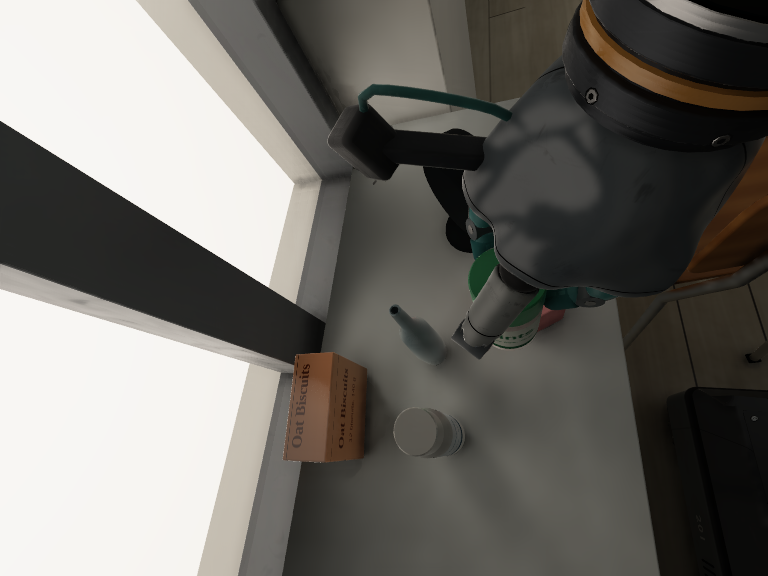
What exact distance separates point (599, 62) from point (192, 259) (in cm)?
34.7

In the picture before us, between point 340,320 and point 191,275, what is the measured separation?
0.736 feet

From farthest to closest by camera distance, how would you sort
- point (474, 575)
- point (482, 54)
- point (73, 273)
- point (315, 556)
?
1. point (482, 54)
2. point (315, 556)
3. point (474, 575)
4. point (73, 273)

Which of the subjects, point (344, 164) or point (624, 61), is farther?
point (344, 164)

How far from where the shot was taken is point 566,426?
0.37 metres

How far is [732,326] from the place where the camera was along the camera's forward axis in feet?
2.90

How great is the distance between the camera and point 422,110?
0.61m

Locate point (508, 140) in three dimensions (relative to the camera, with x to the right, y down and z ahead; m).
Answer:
(0.041, -0.049, 0.115)

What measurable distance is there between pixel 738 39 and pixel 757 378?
1161mm

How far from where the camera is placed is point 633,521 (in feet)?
1.05

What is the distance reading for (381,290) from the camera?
508 mm

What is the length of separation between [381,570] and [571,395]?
0.917 feet

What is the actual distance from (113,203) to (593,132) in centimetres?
32.2

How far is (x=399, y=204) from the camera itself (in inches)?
22.01

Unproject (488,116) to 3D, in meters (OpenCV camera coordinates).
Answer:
(0.172, -0.283, 0.568)

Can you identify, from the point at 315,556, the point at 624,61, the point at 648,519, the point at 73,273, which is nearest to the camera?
the point at 624,61

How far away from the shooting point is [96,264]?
0.843 feet

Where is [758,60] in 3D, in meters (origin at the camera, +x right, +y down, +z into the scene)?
(0.069, -0.042, 0.064)

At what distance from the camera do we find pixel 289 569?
0.40 meters

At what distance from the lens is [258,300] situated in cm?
41.9

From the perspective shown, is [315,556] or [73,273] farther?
[315,556]

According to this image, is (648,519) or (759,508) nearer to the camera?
(648,519)

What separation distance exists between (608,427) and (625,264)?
32.7 cm
